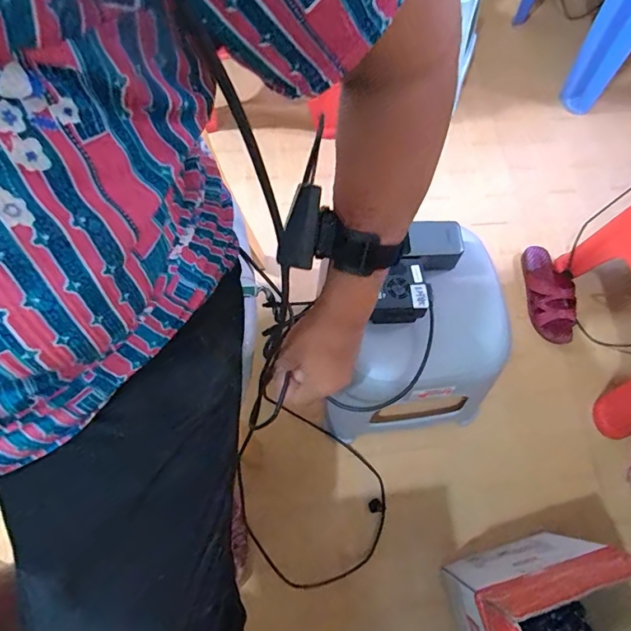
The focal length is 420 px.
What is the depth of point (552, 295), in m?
0.90
